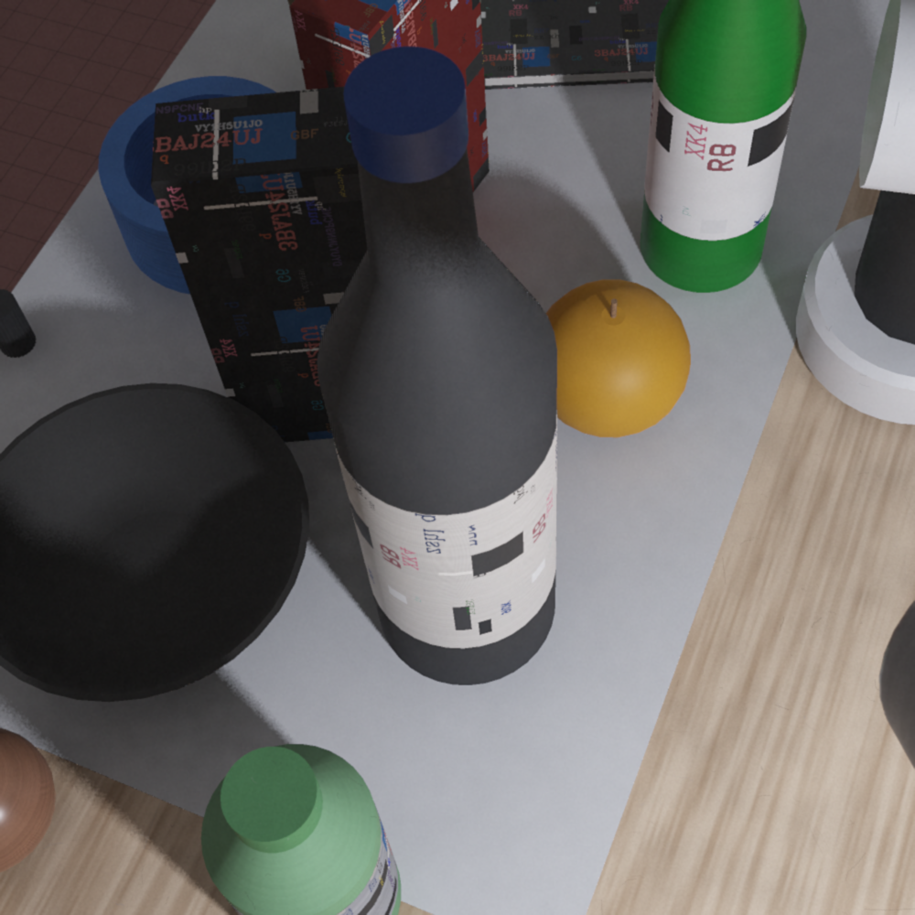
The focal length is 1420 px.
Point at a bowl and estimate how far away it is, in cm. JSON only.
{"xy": [144, 541], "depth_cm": 62.7}
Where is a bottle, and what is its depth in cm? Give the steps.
Location: (298, 837)
Endpoints: (201, 829), (383, 829)
Size in pixels = 383 - 201 = 182 px
Physical size ≈ 6.0 cm
Distance = focal length * physical size / size in pixels = 1420 * 6.0 / 182 = 46.8 cm
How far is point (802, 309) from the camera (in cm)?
64.6
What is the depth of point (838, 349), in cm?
62.3
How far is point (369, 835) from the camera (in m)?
0.466
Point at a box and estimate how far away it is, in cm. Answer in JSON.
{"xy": [263, 238], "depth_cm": 52.8}
